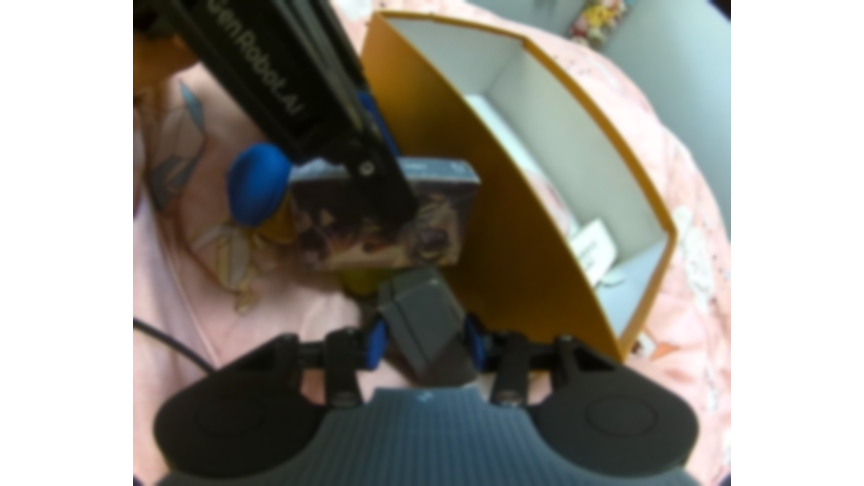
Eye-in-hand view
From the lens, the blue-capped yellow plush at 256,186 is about 13 cm away.
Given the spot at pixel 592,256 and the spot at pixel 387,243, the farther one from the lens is the spot at pixel 592,256.
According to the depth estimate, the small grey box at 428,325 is 13 cm from the camera.
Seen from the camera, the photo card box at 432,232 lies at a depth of 14 cm.
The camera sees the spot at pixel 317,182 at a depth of 11 cm.
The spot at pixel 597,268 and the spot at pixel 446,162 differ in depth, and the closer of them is the spot at pixel 446,162.
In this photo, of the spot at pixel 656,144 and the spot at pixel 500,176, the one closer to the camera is the spot at pixel 500,176.
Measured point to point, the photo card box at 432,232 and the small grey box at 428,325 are 5 cm apart.
